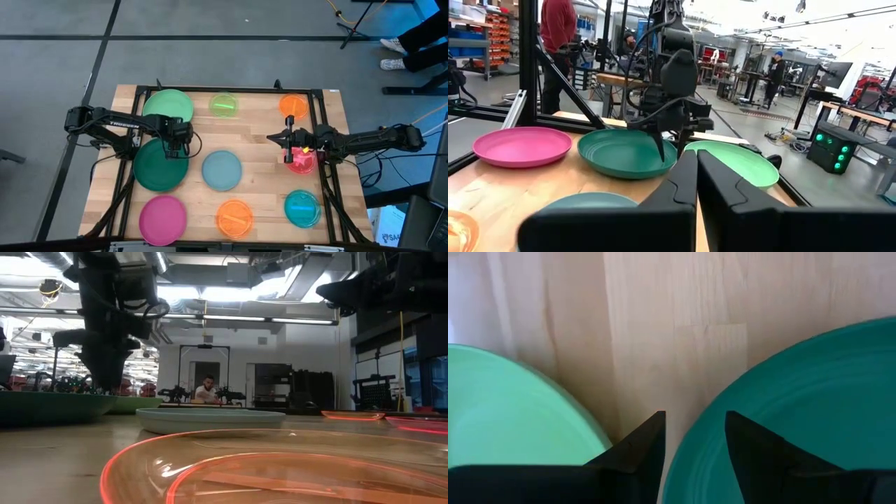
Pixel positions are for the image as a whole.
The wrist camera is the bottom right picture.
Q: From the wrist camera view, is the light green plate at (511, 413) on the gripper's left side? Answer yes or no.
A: yes
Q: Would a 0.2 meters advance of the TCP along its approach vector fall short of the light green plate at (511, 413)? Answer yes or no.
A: no
